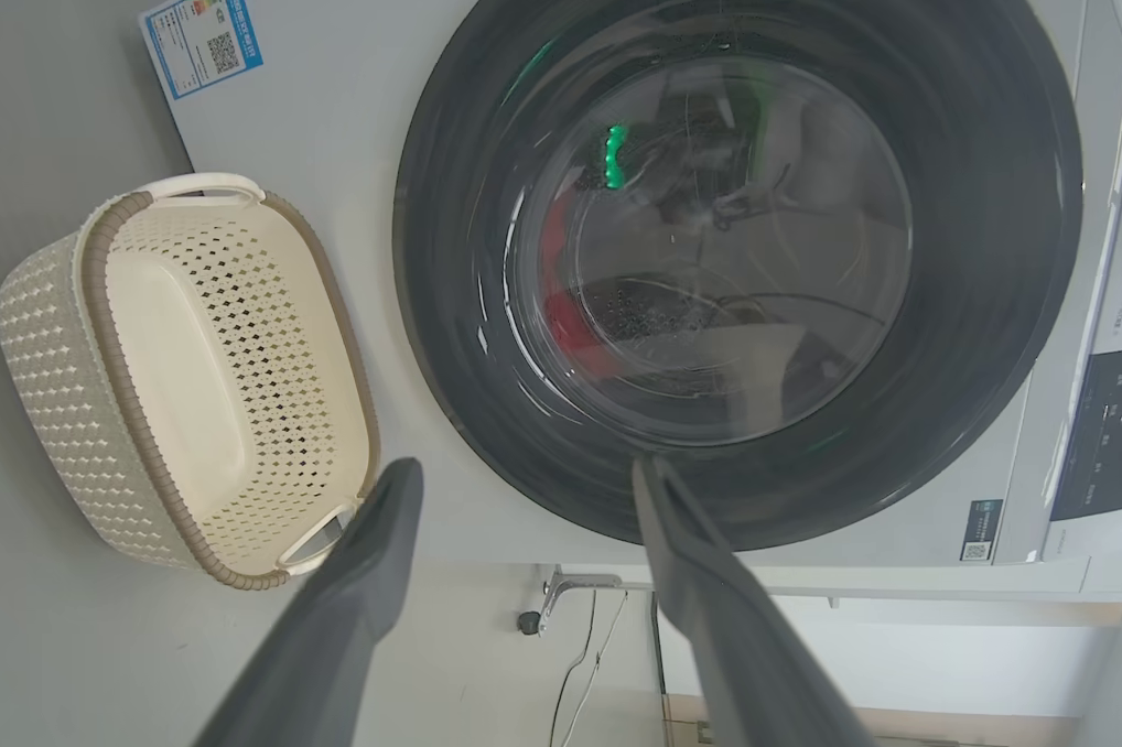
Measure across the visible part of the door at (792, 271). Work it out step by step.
Physical size ≈ 45.6 cm
Endpoints: (396, 271), (1070, 271)
Size in pixels = 1070 - 396 = 674 px
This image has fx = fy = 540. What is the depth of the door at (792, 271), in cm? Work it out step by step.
Distance from the camera = focal length × physical size / size in pixels = 540 × 45.6 / 674 = 36.5 cm
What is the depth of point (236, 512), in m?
0.488
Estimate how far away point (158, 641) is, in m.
0.464
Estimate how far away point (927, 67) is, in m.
0.320
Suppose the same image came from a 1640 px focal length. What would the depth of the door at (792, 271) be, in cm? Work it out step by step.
Distance from the camera = focal length × physical size / size in pixels = 1640 × 45.6 / 674 = 111.0 cm
